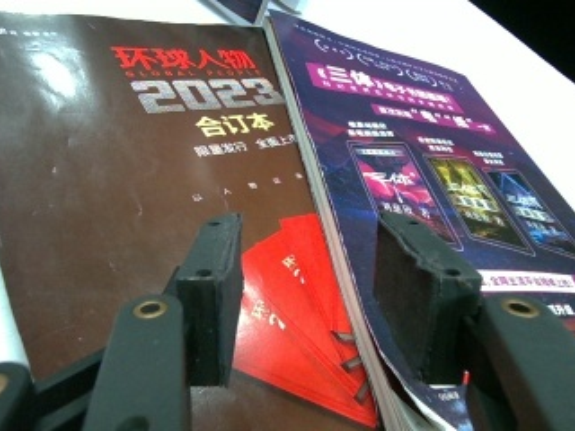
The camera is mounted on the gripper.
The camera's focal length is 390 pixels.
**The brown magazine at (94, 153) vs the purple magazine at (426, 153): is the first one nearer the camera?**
Yes.

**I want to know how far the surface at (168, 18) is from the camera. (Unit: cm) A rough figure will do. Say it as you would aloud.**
Twenty-three centimetres.

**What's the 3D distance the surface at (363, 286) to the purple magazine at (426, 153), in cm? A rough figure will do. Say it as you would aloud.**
Eleven centimetres.

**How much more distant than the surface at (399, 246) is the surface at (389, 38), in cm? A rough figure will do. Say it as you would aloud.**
Twenty-eight centimetres.

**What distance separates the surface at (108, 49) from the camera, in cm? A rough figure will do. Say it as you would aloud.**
Nineteen centimetres.

